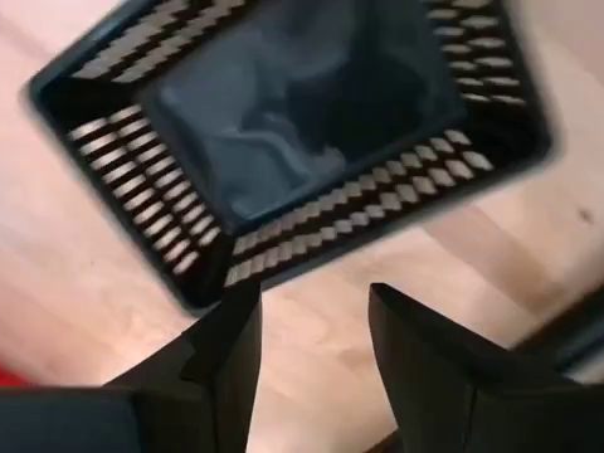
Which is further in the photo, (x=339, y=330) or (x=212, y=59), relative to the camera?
(x=339, y=330)

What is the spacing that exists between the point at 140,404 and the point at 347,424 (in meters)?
0.280

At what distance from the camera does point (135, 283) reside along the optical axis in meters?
0.252

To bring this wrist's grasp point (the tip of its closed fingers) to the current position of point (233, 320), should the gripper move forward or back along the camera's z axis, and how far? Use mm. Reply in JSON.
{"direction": "back", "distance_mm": 31}

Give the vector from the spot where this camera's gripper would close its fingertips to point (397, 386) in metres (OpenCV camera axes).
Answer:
(0.016, 0.016, -0.018)

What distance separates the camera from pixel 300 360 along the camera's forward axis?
0.867 ft

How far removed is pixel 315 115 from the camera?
0.658ft

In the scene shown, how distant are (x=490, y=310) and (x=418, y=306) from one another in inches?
6.90

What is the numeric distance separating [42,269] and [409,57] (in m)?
0.250

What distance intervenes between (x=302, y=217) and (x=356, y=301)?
67mm

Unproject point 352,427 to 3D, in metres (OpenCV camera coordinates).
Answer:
(0.035, 0.140, 0.283)

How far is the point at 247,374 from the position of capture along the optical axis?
75mm

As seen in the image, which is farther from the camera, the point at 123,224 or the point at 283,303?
the point at 283,303

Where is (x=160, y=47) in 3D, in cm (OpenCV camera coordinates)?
(-6.1, -7.7, 17.2)

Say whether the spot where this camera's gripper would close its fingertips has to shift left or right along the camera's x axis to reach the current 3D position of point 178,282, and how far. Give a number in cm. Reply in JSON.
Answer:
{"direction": "left", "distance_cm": 6.4}

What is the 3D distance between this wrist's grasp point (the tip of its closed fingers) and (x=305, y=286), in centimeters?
13.3

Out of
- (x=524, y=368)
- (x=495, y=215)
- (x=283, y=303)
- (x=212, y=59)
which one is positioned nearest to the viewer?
(x=524, y=368)

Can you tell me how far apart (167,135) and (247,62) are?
2.22 inches

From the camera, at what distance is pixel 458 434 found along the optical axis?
6.6cm

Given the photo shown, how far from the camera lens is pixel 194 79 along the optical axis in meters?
0.199

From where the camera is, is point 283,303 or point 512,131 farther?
point 283,303

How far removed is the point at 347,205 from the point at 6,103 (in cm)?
19.1

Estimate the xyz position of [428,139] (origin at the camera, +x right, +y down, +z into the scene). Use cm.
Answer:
(6.1, -4.2, 19.9)

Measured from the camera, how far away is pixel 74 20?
7.60 inches

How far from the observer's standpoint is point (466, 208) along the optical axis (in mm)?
216

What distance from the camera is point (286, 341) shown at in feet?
0.851

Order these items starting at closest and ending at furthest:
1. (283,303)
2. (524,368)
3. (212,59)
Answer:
1. (524,368)
2. (212,59)
3. (283,303)
